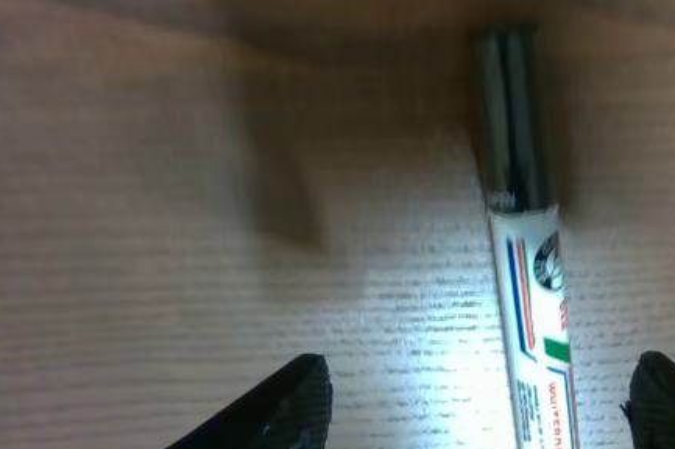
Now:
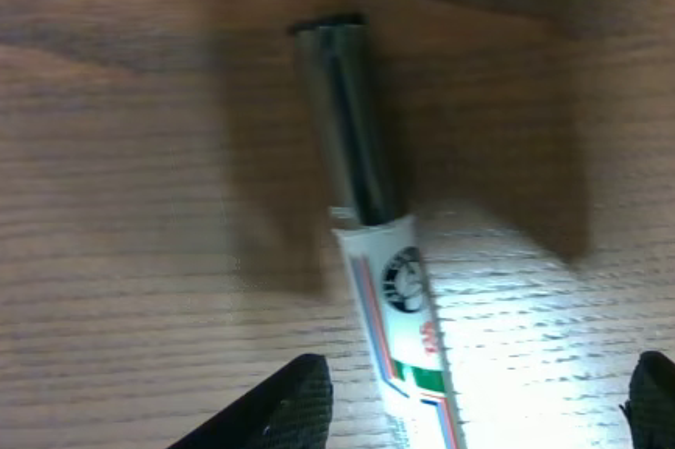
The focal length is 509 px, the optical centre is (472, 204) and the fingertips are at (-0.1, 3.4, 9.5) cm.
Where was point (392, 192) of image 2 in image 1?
[545, 182]
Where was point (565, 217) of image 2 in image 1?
out of view
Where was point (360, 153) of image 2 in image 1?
[522, 146]
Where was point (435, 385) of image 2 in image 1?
[563, 355]
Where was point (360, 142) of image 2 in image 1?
[522, 136]
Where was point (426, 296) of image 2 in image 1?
[563, 277]
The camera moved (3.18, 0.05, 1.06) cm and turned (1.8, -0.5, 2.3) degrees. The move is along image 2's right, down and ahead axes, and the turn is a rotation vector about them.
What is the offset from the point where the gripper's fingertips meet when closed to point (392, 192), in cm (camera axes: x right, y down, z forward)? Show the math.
In image 1: (545, 182)
Lens distortion: small
With the camera's turn undone = (545, 182) rotated by (-1.8, 0.5, -2.3) degrees = (549, 195)
Shift in x = 549 - 392 = 157 px
Pixels from centre = 549 - 472 = 77 px
Depth = (focal length * move right - pixels from centre * move ahead) / shift = (509 * 3.18 - 77 * 1.06) / 157 = (1618.62 - 81.62) / 157 = 1537 / 157 = 9.8 cm
Right of the camera = (x - centre x) * depth / focal length = (392 - 472) * 9.8 / 509 = -1.5 cm
Down from the camera = (y - centre y) * depth / focal length = (192 - 204) * 9.8 / 509 = -0.2 cm
From the fingertips = (right, down, depth) - fingertips = (-1.5, -0.2, 9.8) - (-0.1, 3.4, 9.5) = (-1.4, -3.6, 0.3) cm
Between the fingers? no
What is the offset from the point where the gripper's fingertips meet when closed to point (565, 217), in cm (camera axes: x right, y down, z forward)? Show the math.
In image 1: out of view, so can't triangulate
Depth by eye: about 11.4 cm
Right of the camera = (x - centre x) * depth / focal length = (565 - 472) * 11.4 / 509 = 2.1 cm
Down from the camera = (y - centre y) * depth / focal length = (217 - 204) * 11.4 / 509 = 0.3 cm
From the fingertips = (right, down, depth) - fingertips = (2.1, 0.3, 11.4) - (-0.1, 3.4, 9.5) = (2.2, -3.1, 1.9) cm
Between the fingers? no
